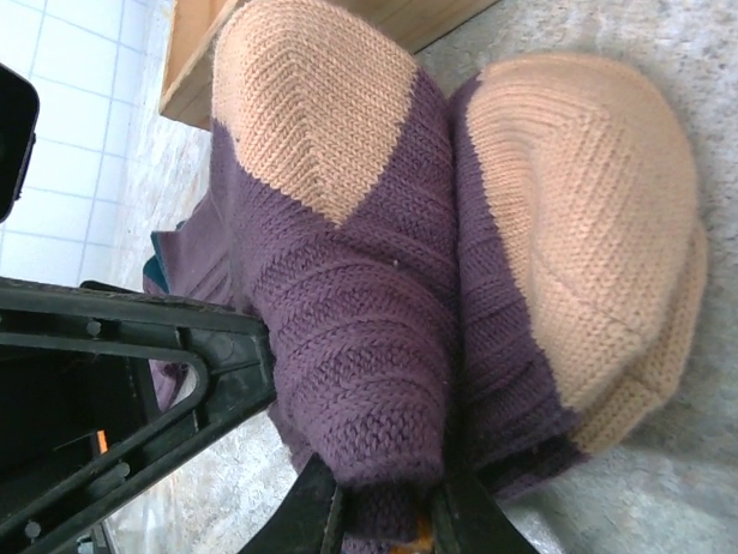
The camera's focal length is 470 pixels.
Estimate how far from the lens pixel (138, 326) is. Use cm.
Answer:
9 centimeters
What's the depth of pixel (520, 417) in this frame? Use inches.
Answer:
3 inches
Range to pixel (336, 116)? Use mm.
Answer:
91 millimeters
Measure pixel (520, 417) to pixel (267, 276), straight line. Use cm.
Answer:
5 centimeters
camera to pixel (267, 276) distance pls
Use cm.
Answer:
9 centimeters
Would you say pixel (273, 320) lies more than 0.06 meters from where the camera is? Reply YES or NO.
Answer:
YES
